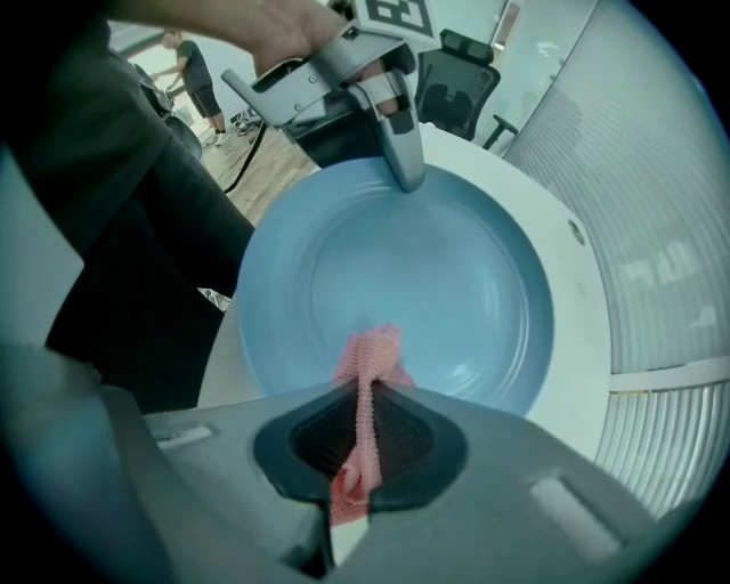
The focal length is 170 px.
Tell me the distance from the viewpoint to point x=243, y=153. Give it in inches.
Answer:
The camera is 46.5 inches from point x=243, y=153.
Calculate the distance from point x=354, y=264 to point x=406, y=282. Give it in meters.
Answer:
Around 0.049 meters, point to point.
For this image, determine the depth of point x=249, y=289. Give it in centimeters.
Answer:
The camera is 10.5 centimeters from point x=249, y=289.
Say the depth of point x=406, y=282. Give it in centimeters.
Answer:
The depth is 14.9 centimeters.
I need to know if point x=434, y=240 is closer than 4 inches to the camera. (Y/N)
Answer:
N
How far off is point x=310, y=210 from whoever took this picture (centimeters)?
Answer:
Approximately 13.1 centimeters.
